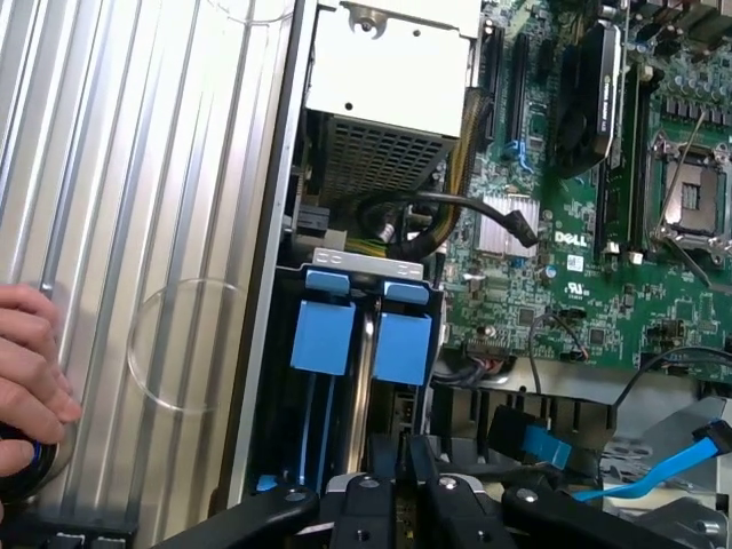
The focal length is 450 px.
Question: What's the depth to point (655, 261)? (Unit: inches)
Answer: 13.8 in

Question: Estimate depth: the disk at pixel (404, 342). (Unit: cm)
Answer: 17.7 cm

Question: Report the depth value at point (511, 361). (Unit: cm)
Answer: 34.2 cm

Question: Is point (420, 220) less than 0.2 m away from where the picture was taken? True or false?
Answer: false

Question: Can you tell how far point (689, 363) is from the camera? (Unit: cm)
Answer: 32.4 cm

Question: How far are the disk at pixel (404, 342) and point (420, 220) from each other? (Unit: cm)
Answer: 15.7 cm

